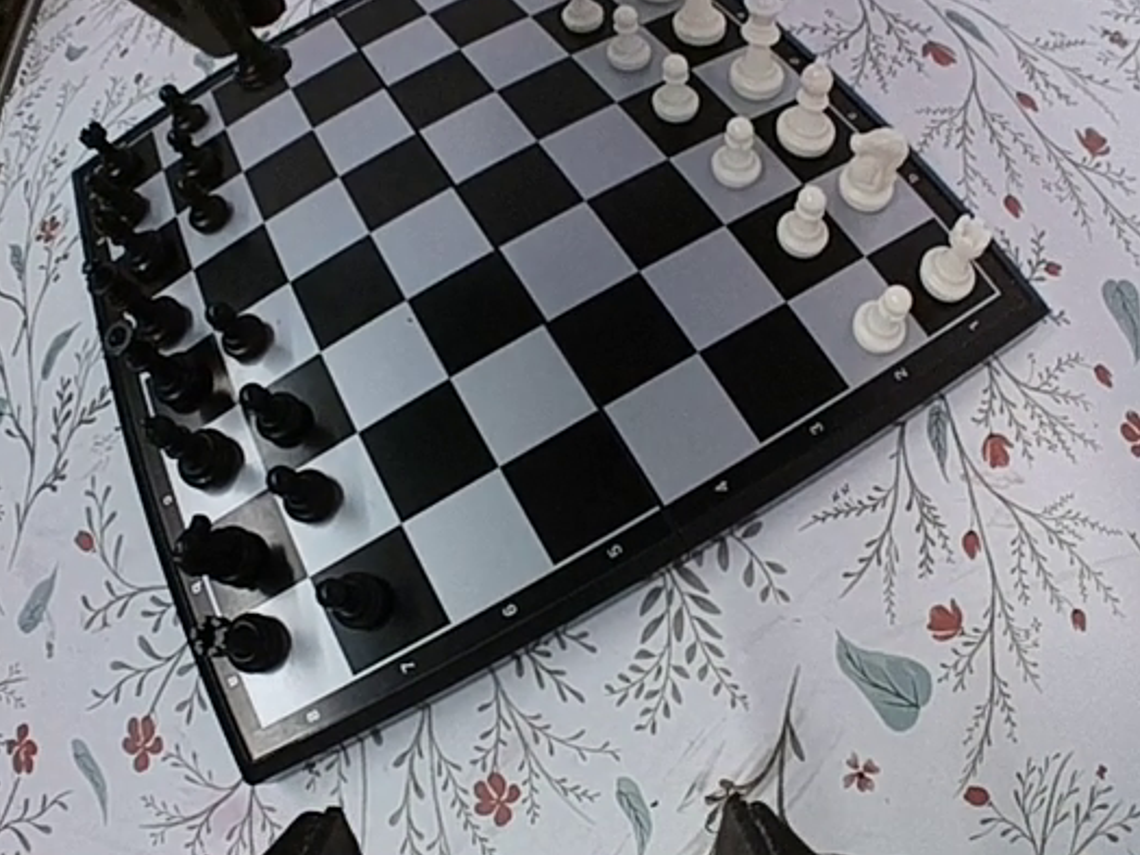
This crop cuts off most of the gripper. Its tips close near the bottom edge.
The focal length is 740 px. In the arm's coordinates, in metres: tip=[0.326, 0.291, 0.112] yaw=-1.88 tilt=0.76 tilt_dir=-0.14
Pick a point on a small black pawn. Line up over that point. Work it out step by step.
Small black pawn: at (355, 599)
Going straight down, the gripper lands at: (590, 768)
Error right in the image ≈ -0.059 m
Error up in the image ≈ 0.047 m
Image right, in the arm's axes = (cos(yaw), sin(yaw)) = (cos(-1.88), sin(-1.88)) = (-0.304, -0.953)
Image up, in the arm's axes = (-sin(yaw), cos(yaw)) = (0.953, -0.304)
Move = error right * image right + error up * image up = -0.059 * (-0.304, -0.953) + 0.047 * (0.953, -0.304) = (0.063, 0.042) m
Goal = tip + move = (0.326, 0.291) + (0.063, 0.042) = (0.389, 0.333) m
Distance to move = sqrt(0.063^2 + 0.042^2) = 0.076 m
Lined up already (within 0.02 m)? 0.076 >= 0.02, so no
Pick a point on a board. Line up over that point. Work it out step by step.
Board: at (564, 360)
Going straight down, the gripper lands at: (590, 768)
Error right in the image ≈ -0.002 m
Error up in the image ≈ 0.114 m
Image right, in the arm's axes = (cos(yaw), sin(yaw)) = (cos(-1.88), sin(-1.88)) = (-0.304, -0.953)
Image up, in the arm's axes = (-sin(yaw), cos(yaw)) = (0.953, -0.304)
Move = error right * image right + error up * image up = -0.002 * (-0.304, -0.953) + 0.114 * (0.953, -0.304) = (0.109, -0.033) m
Goal = tip + move = (0.326, 0.291) + (0.109, -0.033) = (0.435, 0.258) m
Distance to move = sqrt(0.109^2 + (-0.033)^2) = 0.114 m
Lined up already (within 0.02 m)? 0.114 >= 0.02, so no
